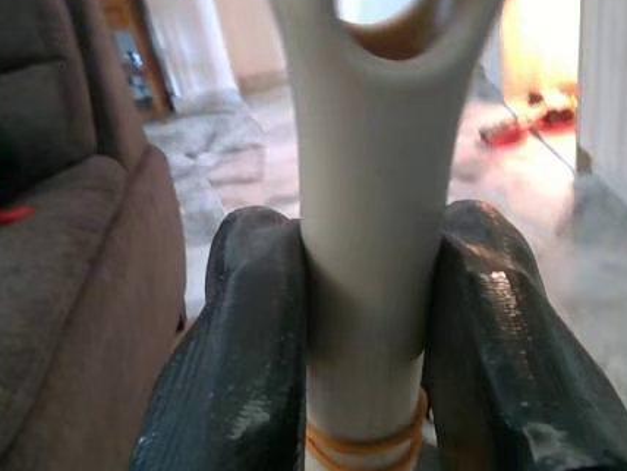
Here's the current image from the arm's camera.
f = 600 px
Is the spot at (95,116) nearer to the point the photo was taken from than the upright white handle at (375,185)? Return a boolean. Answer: false
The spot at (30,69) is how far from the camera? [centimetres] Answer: 91.3 cm
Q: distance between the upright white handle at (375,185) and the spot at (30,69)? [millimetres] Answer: 985 mm
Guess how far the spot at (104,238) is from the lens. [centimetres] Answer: 87.9 cm
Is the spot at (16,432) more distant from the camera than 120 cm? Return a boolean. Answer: false
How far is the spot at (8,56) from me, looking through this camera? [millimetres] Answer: 900 mm
